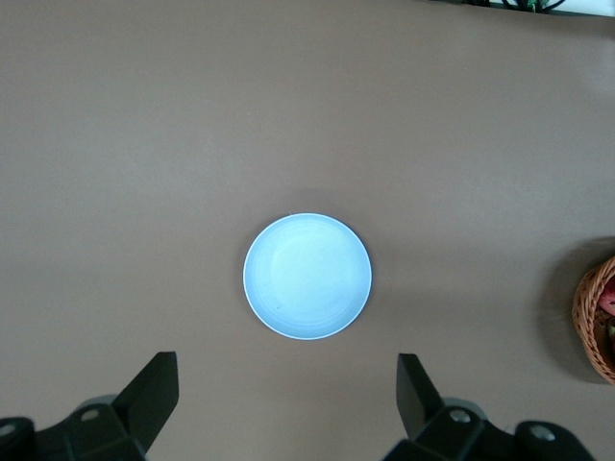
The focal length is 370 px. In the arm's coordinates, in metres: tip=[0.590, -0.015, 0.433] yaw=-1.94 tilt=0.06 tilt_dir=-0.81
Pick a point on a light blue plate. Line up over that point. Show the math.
Light blue plate: pixel (306, 269)
Where the gripper would land: (298, 264)
Gap right in the picture: about 0.013 m
Gap up in the picture: about -0.009 m
Picture right, in the arm's axes = (cos(yaw), sin(yaw)) = (cos(-1.94), sin(-1.94)) = (-0.361, -0.933)
Picture up, in the arm's axes = (-sin(yaw), cos(yaw)) = (0.933, -0.361)
Move = gap right * picture right + gap up * picture up = 0.013 * (-0.361, -0.933) + (-0.009) * (0.933, -0.361) = (-0.013, -0.009) m
Target = tip + move = (0.590, -0.015) + (-0.013, -0.009) = (0.577, -0.024) m
Distance to move = sqrt((-0.013)^2 + (-0.009)^2) = 0.016 m
Lined up already (within 0.02 m)? 0.016 < 0.02, so yes
